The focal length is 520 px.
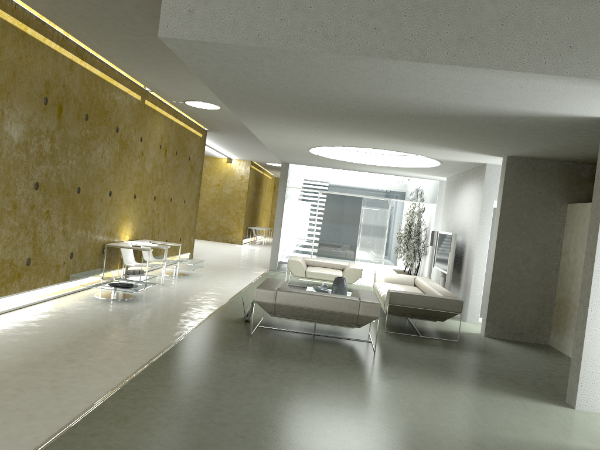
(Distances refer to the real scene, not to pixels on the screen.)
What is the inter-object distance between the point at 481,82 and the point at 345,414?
282cm

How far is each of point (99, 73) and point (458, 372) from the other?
6.09 m

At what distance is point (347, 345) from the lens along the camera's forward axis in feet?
20.2

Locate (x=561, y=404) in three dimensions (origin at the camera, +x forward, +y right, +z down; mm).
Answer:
(4897, 2466, 1693)

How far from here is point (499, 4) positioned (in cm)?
376

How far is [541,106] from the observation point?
4.66 meters

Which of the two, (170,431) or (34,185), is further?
(34,185)

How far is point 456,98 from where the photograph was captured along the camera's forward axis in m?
4.72

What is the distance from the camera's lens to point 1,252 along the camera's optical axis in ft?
18.4

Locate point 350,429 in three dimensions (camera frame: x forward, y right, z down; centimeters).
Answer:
(373, 36, 147)

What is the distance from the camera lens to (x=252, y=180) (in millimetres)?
21147

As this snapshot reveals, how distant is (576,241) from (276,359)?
15.3ft

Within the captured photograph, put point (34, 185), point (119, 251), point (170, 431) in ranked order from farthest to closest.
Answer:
1. point (119, 251)
2. point (34, 185)
3. point (170, 431)

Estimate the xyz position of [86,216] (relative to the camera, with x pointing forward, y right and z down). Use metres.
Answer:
(7.41, -3.05, -0.12)

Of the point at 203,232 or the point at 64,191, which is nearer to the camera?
the point at 64,191

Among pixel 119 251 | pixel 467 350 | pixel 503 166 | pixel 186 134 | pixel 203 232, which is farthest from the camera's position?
pixel 203 232

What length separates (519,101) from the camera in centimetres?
457

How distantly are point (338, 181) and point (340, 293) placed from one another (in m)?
4.83

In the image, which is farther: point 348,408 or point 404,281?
point 404,281

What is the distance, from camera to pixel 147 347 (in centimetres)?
516

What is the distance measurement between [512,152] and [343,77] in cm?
390

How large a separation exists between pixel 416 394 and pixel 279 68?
3125mm

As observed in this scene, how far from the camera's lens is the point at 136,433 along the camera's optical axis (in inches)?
129
